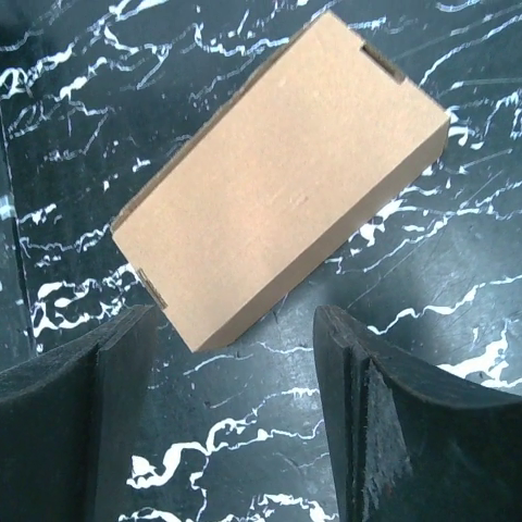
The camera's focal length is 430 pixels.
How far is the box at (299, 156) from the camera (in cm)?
23.3
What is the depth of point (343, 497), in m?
0.115
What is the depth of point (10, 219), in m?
0.372
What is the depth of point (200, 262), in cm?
24.2
